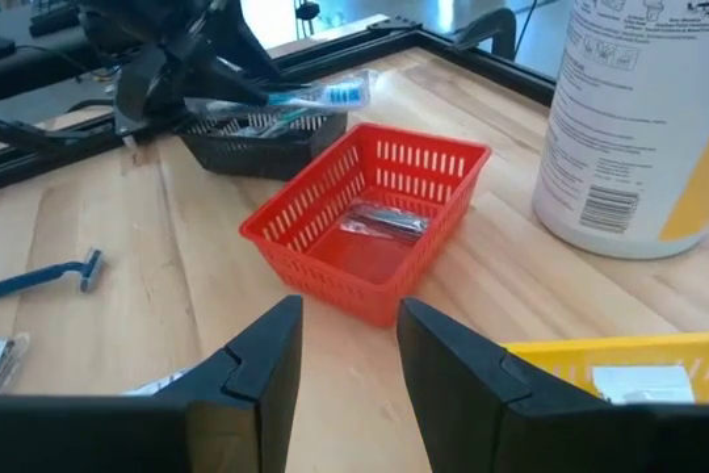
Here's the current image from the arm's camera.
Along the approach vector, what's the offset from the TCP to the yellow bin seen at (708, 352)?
~5 centimetres

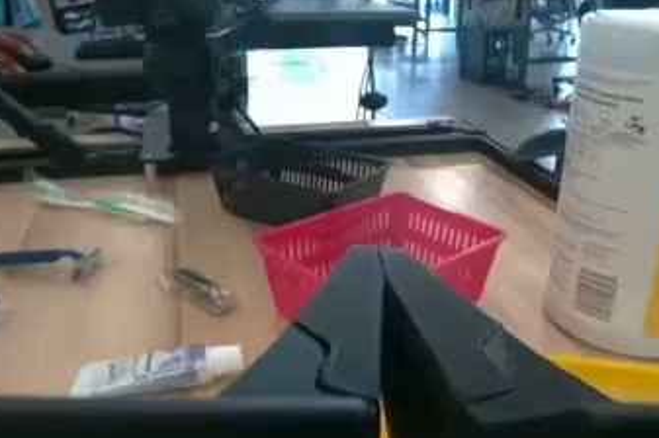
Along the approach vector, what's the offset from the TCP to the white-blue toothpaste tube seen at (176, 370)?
~21 centimetres

